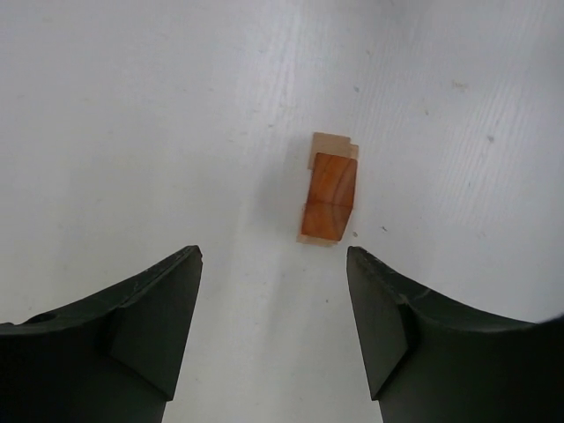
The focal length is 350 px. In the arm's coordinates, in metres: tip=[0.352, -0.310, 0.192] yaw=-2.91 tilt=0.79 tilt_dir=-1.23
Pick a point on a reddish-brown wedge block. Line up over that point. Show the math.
Reddish-brown wedge block: pixel (328, 211)
Going straight down, the gripper lands at: (299, 213)
Offset right in the image ≈ 0.026 m
Offset up in the image ≈ 0.009 m
Image right, in the arm's axes = (cos(yaw), sin(yaw)) = (cos(-2.91), sin(-2.91)) = (-0.973, -0.230)
Image up, in the arm's axes = (-sin(yaw), cos(yaw)) = (0.230, -0.973)
Move = offset right × image right + offset up × image up = 0.026 × (-0.973, -0.230) + 0.009 × (0.230, -0.973) = (-0.023, -0.015) m
Target = tip + move = (0.352, -0.310) + (-0.023, -0.015) = (0.329, -0.325) m
Length of the move = √((-0.023)² + (-0.015)²) = 0.027 m
Lined up before moving (within 0.02 m)? 0.027 ≥ 0.02, so no
